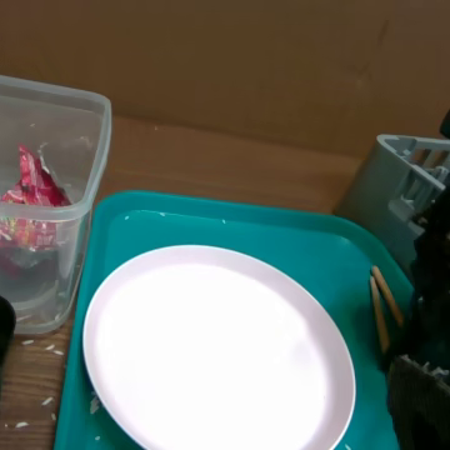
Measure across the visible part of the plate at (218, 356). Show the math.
Real size ~ 18.4 cm
Edges: (84, 347), (346, 347)
Apparent size = 346 - 84 = 262 px
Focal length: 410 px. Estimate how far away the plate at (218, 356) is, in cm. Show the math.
Distance from the camera = focal length * real size / apparent size = 410 * 18.4 / 262 = 28.8 cm
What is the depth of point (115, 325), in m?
0.28
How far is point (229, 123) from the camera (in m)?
0.61
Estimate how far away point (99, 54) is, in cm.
54.7
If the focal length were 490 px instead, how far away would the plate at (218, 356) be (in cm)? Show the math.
Distance from the camera = focal length * real size / apparent size = 490 * 18.4 / 262 = 34.4 cm
